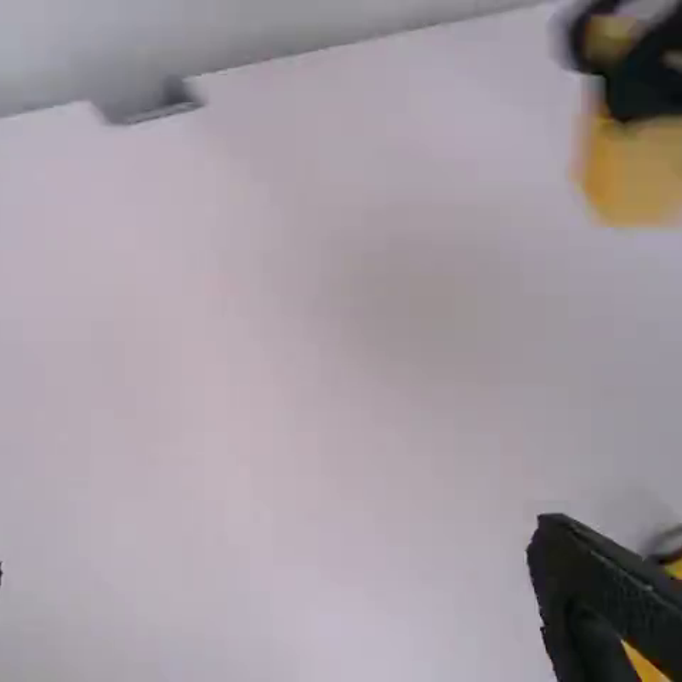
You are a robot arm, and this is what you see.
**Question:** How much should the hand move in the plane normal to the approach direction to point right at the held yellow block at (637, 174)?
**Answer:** Move 9.9 centimeters to the right and 5.0 centimeters up.

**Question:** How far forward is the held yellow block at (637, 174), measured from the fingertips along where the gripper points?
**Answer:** Approx. 8.0 centimeters.

